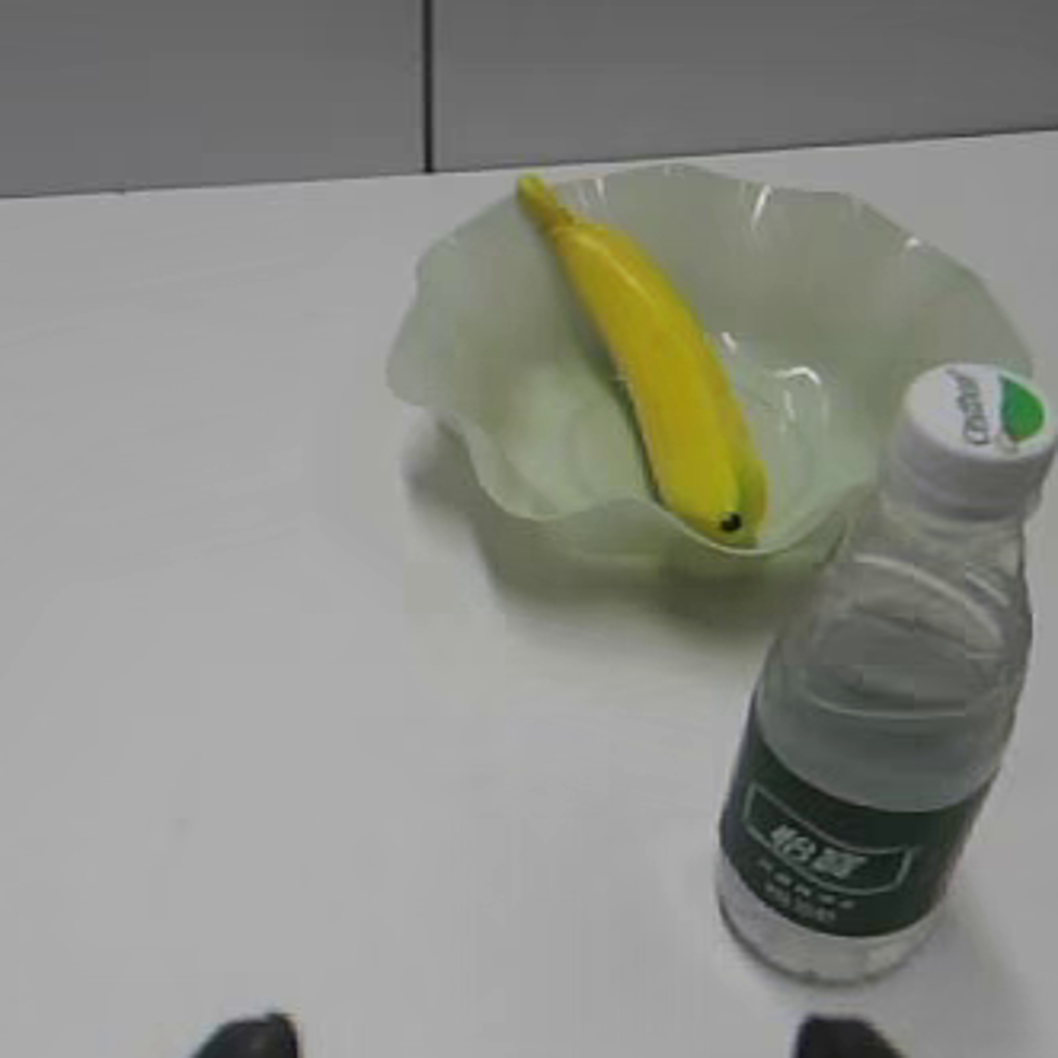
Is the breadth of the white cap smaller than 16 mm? Nope.
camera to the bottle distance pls 339 mm.
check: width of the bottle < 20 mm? Nope.
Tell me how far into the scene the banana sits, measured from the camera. 504 mm.
